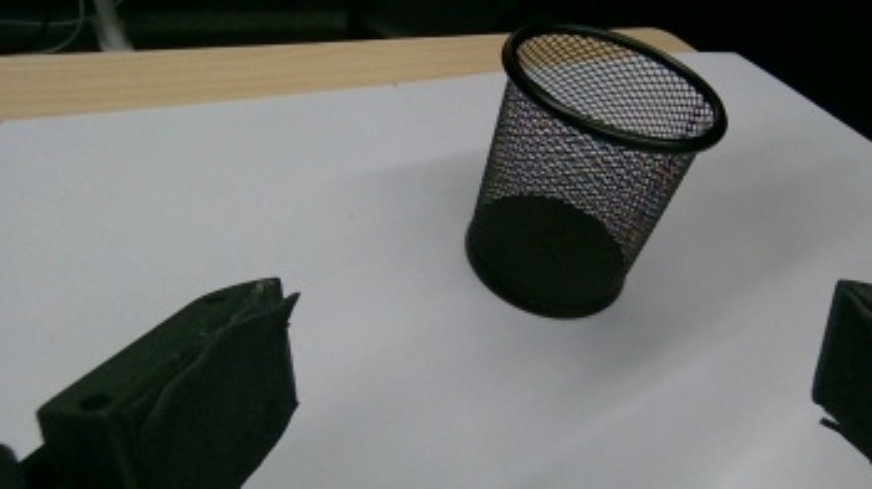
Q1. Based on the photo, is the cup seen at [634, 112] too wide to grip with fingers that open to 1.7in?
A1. yes

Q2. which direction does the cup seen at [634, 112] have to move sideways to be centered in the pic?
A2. left

